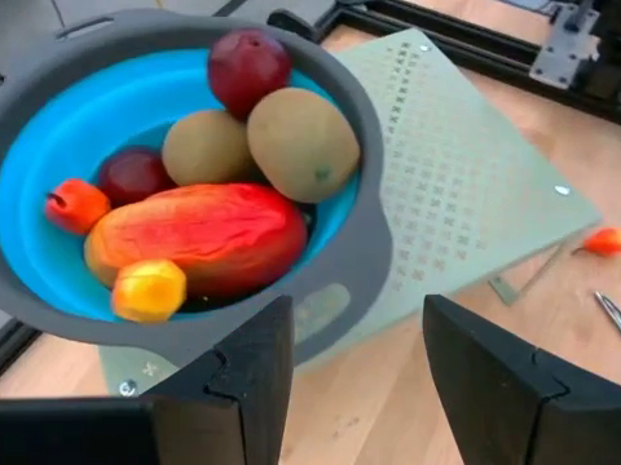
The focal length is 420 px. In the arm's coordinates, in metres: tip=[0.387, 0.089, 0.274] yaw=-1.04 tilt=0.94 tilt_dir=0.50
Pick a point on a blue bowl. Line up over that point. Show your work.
Blue bowl: at (10, 181)
Going straight down, the gripper lands at: (318, 447)
Gap right in the image ~ -0.164 m
Gap up in the image ~ 0.096 m
Image right, in the arm's axes = (cos(yaw), sin(yaw)) = (cos(-1.04), sin(-1.04)) = (0.506, -0.862)
Image up, in the arm's axes = (-sin(yaw), cos(yaw)) = (0.862, 0.506)
Move = gap right * image right + gap up * image up = -0.164 * (0.506, -0.862) + 0.096 * (0.862, 0.506) = (0.000, 0.190) m
Target = tip + move = (0.387, 0.089) + (0.000, 0.190) = (0.387, 0.279) m
Length of the move = sqrt(0.000**2 + 0.190**2) = 0.190 m
Already lined up (within 0.02 m)? 0.190 >= 0.02, so no
